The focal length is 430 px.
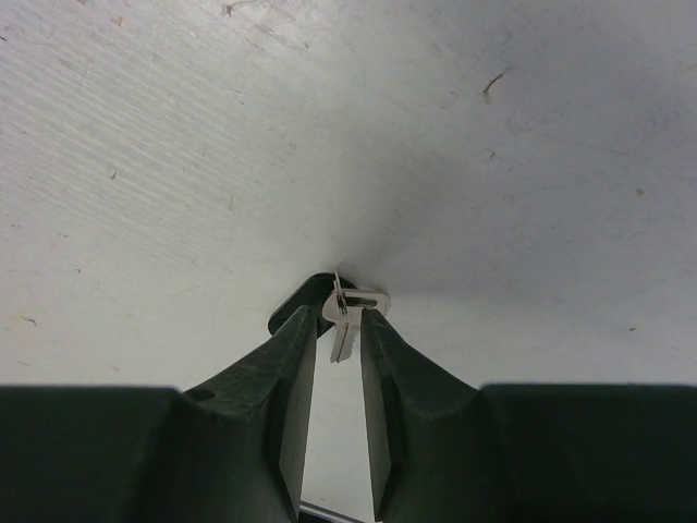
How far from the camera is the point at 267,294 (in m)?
0.170

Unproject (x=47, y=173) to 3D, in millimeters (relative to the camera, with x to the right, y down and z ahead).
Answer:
(-99, -29, 141)

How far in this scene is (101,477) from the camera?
0.029 metres

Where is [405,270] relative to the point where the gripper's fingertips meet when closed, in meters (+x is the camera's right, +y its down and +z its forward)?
(0.024, -0.015, 0.003)

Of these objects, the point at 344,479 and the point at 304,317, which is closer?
the point at 304,317

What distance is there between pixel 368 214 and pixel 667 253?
95 mm

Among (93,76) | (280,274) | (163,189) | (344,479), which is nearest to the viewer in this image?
(93,76)

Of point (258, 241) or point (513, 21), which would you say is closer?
point (513, 21)

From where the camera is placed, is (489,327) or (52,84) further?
(489,327)

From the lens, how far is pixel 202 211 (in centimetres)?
14.4

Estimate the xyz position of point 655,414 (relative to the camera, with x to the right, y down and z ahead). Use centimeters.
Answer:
(2.3, 1.2, 3.2)

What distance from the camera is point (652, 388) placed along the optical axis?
0.034m

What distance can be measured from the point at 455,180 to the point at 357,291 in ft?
0.183

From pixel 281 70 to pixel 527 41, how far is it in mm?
59

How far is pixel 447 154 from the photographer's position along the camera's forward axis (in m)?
0.120

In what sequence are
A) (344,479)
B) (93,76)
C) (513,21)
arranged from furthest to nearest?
(344,479), (93,76), (513,21)

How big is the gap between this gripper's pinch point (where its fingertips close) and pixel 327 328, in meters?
0.026

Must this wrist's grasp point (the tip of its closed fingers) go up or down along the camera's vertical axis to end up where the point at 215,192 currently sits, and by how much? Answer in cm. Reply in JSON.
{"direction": "up", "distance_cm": 4.1}

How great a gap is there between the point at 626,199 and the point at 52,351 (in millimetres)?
263

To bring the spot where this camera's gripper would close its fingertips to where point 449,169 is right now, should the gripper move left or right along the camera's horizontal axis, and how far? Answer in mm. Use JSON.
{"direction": "right", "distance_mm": 32}

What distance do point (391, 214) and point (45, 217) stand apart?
125mm

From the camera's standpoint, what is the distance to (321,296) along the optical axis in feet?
0.528

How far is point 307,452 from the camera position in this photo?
10.82 inches

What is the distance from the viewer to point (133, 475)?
0.096 feet

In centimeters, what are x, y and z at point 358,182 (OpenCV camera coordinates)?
(0.4, -2.3, 12.9)

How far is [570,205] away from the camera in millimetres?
126

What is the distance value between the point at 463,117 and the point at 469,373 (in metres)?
0.122
